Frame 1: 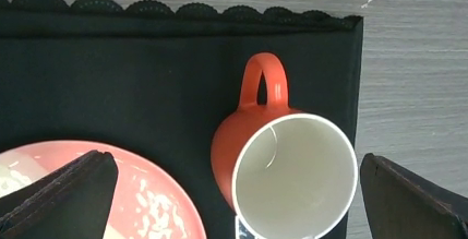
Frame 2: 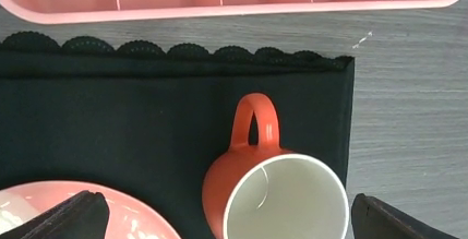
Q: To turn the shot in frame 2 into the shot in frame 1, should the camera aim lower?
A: yes
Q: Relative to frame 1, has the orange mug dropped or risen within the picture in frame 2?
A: dropped
